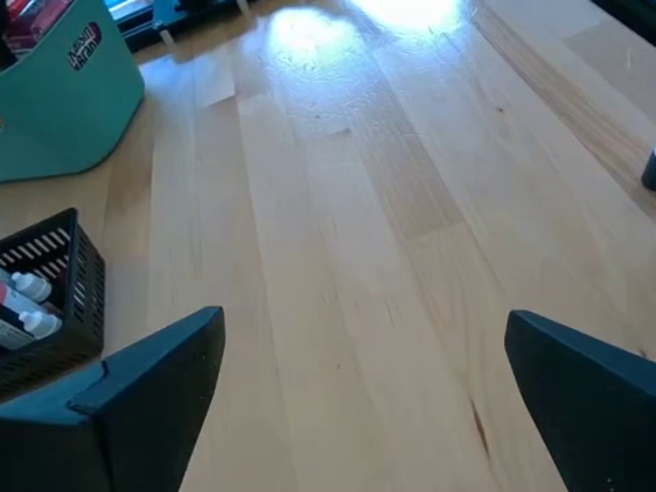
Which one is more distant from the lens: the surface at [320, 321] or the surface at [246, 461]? the surface at [320, 321]
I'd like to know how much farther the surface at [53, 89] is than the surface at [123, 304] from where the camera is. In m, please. around 0.059 m
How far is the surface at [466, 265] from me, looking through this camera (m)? around 0.274 m
